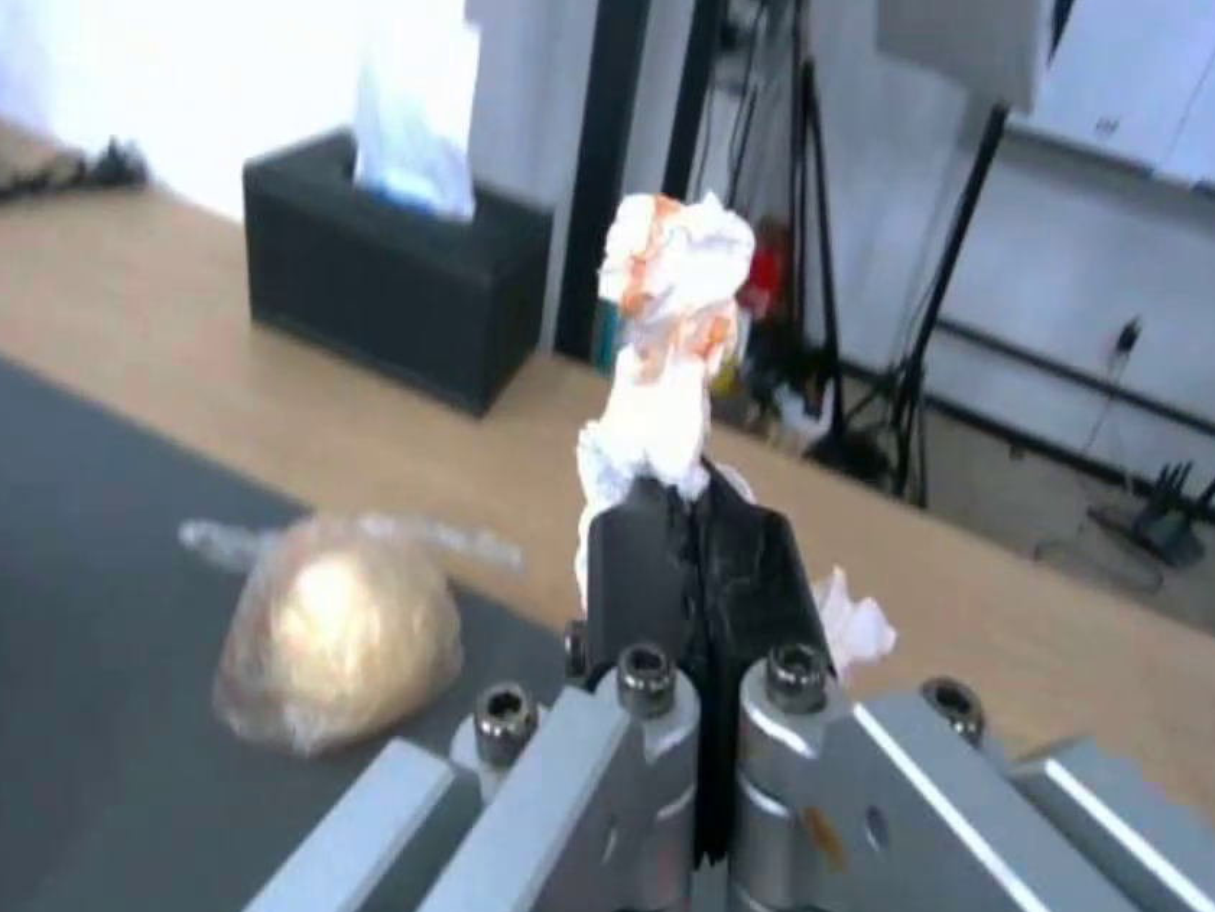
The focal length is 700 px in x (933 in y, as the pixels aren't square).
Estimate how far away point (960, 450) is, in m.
2.518
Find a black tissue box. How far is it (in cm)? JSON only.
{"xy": [411, 292], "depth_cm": 50.7}
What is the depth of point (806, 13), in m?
2.351
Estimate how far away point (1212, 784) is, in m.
0.446
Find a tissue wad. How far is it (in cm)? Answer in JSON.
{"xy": [344, 642], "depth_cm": 31.2}
